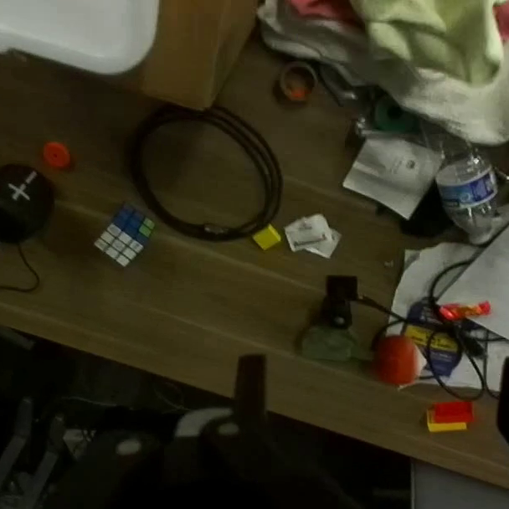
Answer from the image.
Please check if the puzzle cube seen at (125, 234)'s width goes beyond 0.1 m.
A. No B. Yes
A.
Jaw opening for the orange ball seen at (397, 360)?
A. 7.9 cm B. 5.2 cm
A.
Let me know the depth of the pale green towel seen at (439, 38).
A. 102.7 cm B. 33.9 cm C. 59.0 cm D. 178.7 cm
C.
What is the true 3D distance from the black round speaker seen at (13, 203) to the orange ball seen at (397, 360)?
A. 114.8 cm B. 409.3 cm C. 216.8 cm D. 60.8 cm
D.
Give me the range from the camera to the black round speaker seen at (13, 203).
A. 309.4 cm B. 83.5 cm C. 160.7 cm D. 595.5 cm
B.
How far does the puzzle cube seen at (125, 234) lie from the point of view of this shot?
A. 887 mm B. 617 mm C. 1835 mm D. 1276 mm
A.
